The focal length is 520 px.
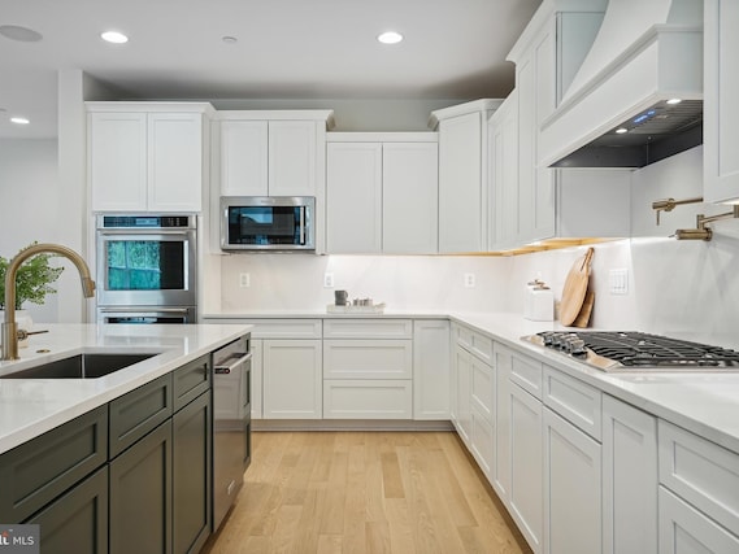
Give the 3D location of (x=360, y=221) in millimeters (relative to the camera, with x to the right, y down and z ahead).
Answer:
(-72, -436, 4054)

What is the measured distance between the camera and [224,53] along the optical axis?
344 centimetres

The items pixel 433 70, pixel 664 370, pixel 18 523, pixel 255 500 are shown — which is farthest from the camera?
pixel 433 70

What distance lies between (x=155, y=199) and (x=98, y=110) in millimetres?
754

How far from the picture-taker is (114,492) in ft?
4.25

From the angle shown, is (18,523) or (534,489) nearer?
(18,523)

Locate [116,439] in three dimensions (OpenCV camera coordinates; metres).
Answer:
(-0.64, 0.41, 1.30)

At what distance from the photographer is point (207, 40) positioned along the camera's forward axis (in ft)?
10.7

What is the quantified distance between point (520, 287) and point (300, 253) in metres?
1.74

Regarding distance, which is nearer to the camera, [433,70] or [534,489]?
[534,489]

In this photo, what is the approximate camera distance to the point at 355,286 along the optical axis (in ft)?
14.4

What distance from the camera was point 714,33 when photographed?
1294 millimetres

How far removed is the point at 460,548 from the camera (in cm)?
222

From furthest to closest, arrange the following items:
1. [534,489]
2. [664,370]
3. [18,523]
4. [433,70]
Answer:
[433,70] > [534,489] > [664,370] > [18,523]

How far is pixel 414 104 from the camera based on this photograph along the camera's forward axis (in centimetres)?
439

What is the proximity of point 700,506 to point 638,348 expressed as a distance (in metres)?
0.79

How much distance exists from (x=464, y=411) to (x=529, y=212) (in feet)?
4.43

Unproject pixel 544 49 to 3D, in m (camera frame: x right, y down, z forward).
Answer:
(0.82, -1.06, 2.44)

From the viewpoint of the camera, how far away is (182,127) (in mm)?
3777

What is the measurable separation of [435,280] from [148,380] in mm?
3165

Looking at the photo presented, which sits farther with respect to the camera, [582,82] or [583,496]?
[582,82]

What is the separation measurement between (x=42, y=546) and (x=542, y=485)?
61.9 inches

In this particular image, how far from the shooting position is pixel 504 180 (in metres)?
3.40
